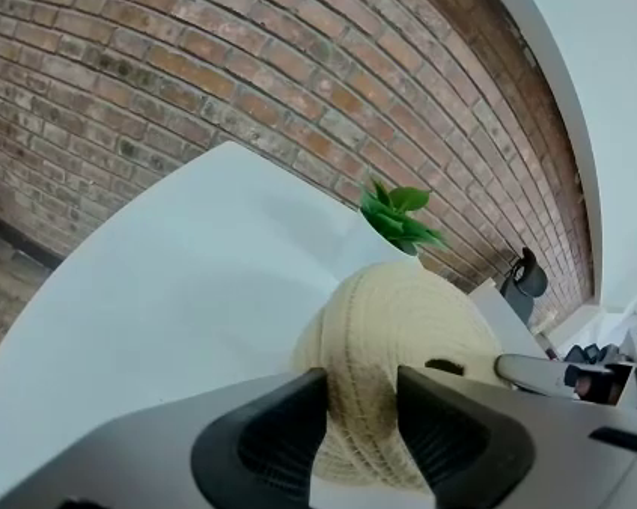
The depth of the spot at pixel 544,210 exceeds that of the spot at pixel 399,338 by 0.571 m.
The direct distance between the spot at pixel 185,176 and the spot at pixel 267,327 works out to 0.254 m.
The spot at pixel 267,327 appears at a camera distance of 0.216 m.
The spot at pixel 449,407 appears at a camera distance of 0.055 m.
